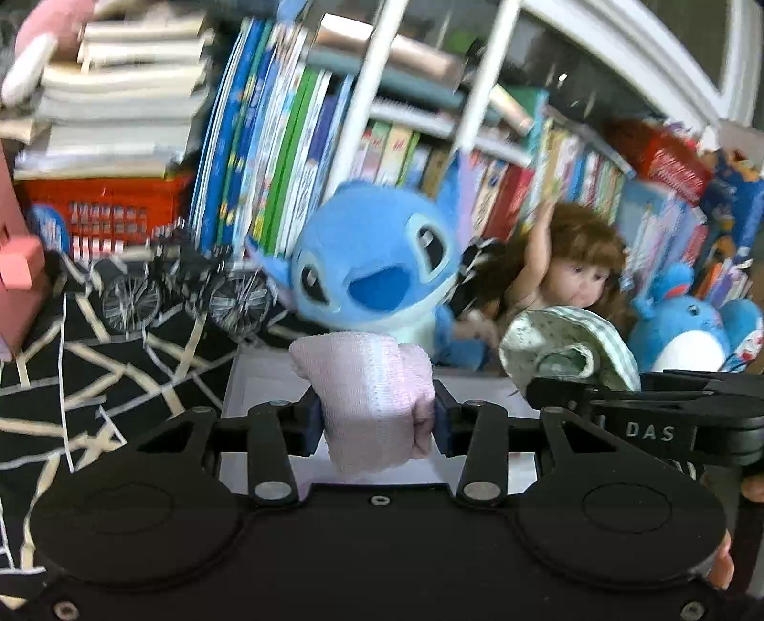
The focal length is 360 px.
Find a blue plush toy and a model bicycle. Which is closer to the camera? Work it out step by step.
Blue plush toy: at (375, 259), depth ≈ 25.9 cm
Model bicycle: at (163, 274), depth ≈ 29.0 cm
Comparison: 25.9 < 29.0
Closer: blue plush toy
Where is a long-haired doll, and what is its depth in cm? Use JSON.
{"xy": [568, 259], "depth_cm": 32.7}
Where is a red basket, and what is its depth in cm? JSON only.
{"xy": [83, 219], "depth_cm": 26.7}
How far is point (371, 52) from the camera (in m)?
0.277
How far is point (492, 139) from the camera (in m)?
0.358
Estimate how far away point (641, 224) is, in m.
0.454
